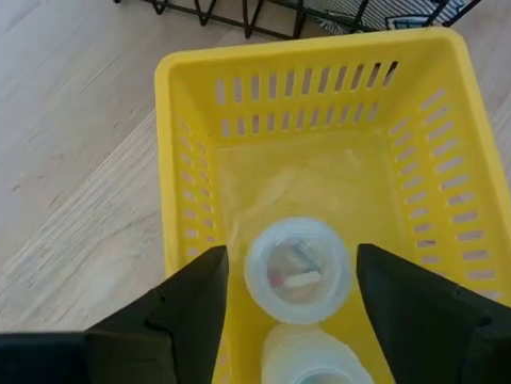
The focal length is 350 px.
The yellow bin seen at 190,203 lies roughly 1.6 inches from the fingertips.
The small white bottle seen at 298,269 lies roughly 1.2 inches from the fingertips.
